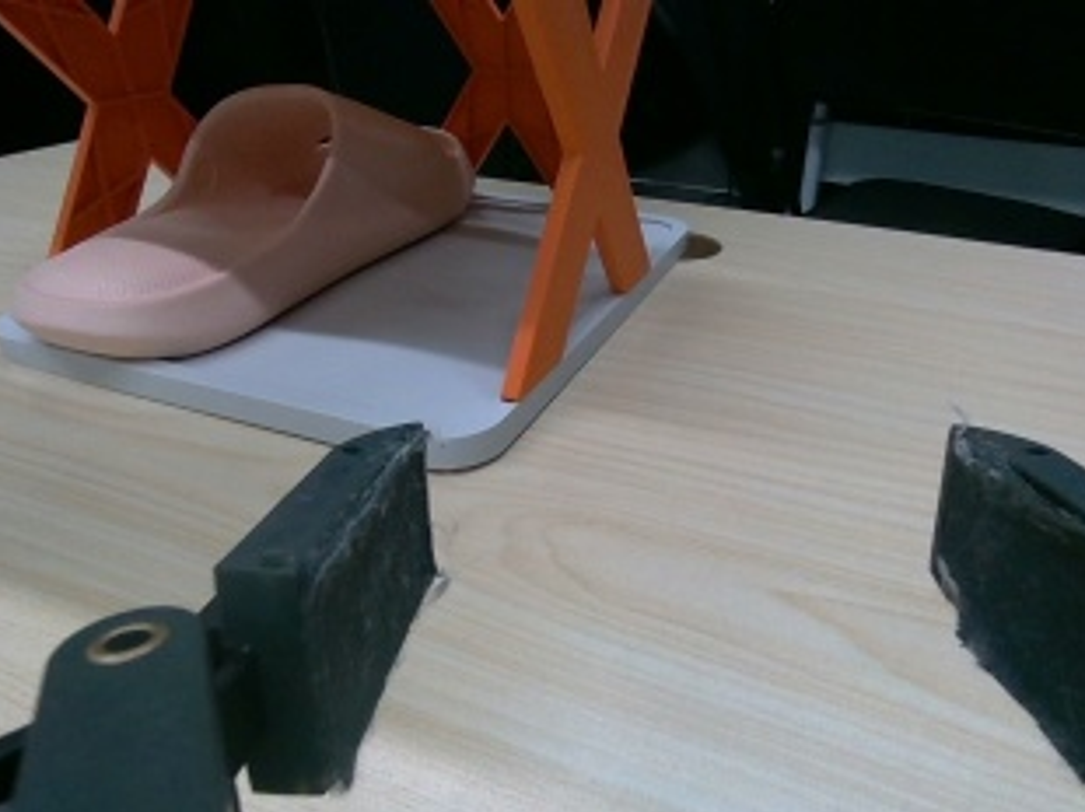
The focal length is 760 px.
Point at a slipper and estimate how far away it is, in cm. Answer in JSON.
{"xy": [285, 166], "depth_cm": 40.4}
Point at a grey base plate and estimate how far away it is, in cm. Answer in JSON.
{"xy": [383, 358], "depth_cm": 29.8}
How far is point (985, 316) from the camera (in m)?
0.372
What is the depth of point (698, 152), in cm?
240.1
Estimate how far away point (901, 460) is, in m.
0.267
